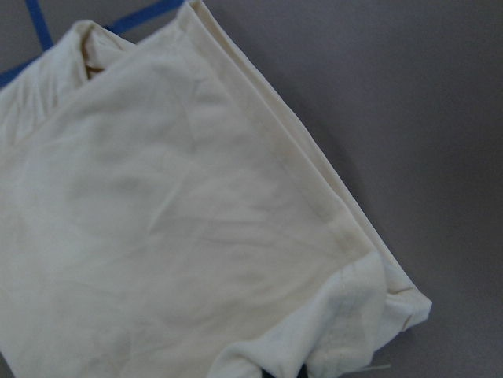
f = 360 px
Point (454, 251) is 0 cm above the table.
